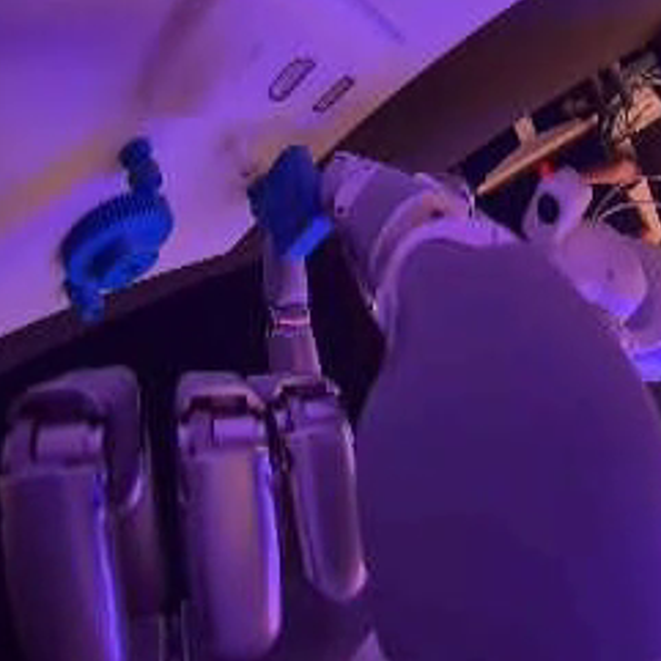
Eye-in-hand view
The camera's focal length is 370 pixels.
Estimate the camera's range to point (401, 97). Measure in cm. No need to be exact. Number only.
24
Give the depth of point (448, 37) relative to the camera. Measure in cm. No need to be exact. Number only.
18
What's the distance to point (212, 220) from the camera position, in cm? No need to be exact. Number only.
26
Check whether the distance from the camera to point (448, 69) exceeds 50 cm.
No.
